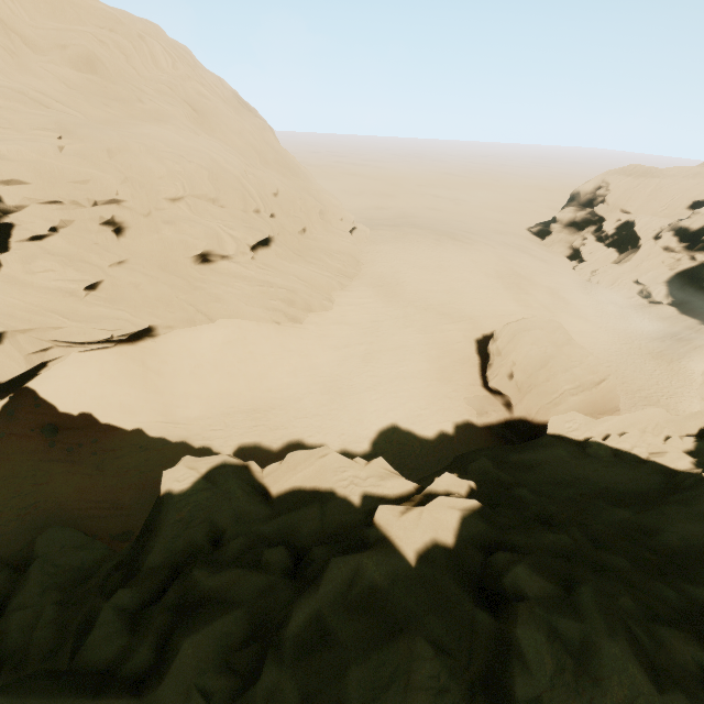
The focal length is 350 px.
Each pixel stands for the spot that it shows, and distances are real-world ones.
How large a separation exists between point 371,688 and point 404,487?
395cm

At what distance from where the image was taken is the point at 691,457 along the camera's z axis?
45.4ft

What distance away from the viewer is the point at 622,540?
866 centimetres

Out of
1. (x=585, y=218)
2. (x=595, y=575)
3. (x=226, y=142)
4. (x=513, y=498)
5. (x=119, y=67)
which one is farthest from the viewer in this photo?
(x=585, y=218)

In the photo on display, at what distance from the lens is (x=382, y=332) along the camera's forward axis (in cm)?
3011

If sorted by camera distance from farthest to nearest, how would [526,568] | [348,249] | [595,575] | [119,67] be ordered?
[348,249]
[119,67]
[595,575]
[526,568]

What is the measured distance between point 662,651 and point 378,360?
76.5 feet

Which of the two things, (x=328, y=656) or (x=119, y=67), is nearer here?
(x=328, y=656)

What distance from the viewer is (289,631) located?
468 cm

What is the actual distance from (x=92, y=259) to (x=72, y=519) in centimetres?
1402

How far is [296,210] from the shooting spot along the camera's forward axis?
33312mm

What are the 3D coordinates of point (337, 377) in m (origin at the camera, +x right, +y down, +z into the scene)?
(-1.11, 1.94, 26.39)

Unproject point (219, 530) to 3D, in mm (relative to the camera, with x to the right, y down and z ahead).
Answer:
(-2851, 3844, 7570)

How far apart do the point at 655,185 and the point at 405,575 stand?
83.6 metres

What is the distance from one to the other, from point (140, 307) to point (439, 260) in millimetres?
31982

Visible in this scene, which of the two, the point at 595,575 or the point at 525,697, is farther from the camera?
the point at 595,575

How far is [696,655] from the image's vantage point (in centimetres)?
528

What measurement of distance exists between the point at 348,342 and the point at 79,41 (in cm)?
2660

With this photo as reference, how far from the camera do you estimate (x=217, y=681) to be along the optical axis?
484cm

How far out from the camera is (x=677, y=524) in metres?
10.2

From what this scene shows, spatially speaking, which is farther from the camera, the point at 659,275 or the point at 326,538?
the point at 659,275

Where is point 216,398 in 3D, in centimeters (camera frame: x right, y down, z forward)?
(-898, 309, 2327)

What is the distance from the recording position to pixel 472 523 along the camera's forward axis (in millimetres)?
6664
